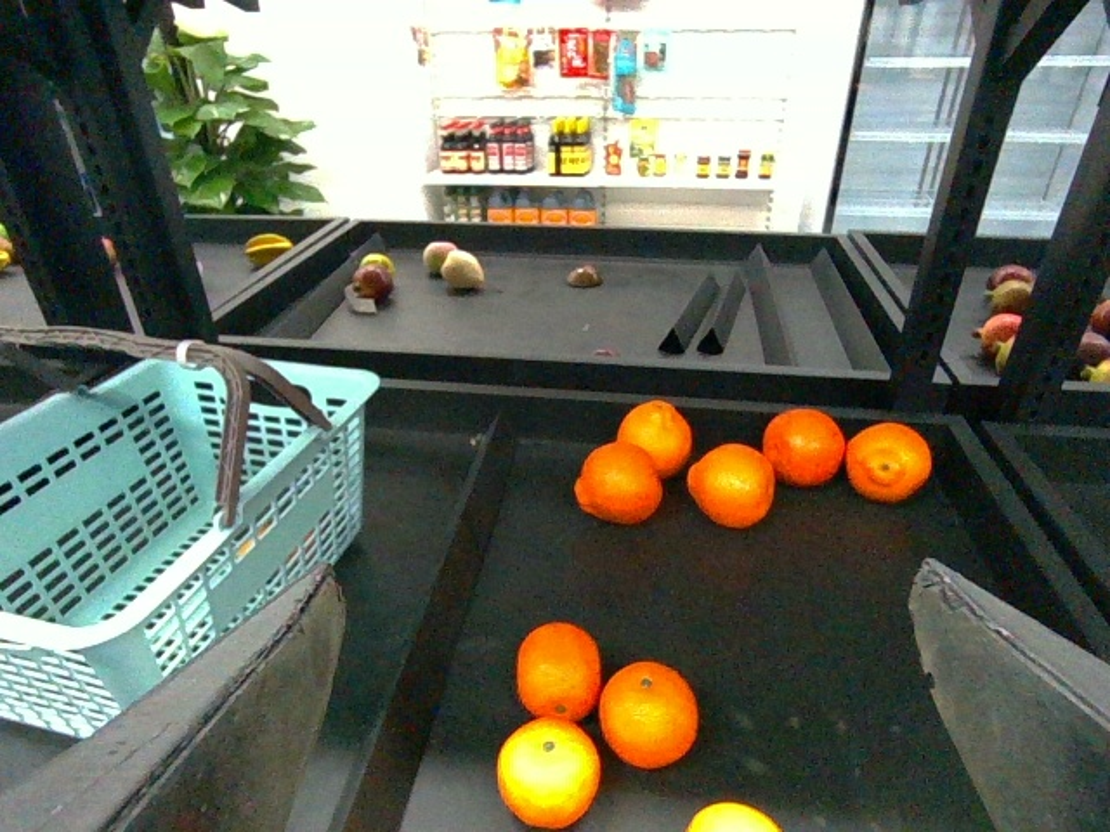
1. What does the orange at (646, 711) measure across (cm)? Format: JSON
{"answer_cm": 7.9}
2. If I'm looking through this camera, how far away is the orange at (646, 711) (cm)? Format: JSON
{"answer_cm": 52.8}
